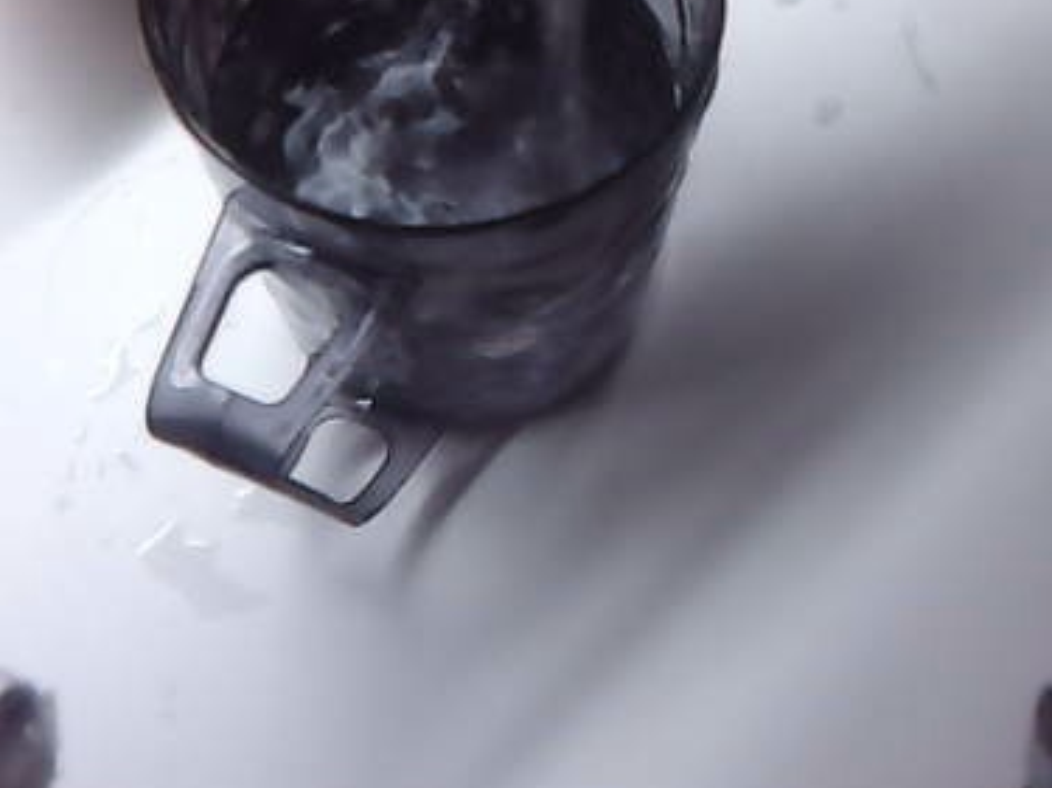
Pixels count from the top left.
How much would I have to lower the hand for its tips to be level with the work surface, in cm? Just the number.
13.4
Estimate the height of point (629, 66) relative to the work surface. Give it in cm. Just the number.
6.5
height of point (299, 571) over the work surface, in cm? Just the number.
0.0
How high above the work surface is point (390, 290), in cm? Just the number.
8.0
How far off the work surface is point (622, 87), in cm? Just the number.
6.3
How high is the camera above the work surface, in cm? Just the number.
23.7
